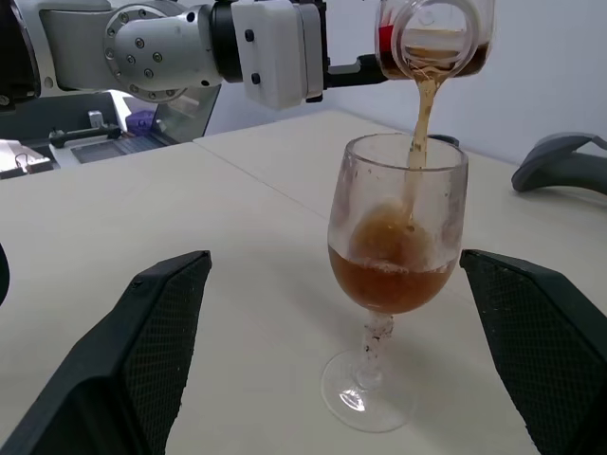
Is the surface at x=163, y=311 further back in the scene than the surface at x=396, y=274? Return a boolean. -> false
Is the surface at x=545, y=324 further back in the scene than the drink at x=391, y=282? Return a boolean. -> false
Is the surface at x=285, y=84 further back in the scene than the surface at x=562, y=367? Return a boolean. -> true
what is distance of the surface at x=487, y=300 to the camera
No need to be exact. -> about 9 cm
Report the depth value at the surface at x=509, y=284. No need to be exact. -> about 8 cm
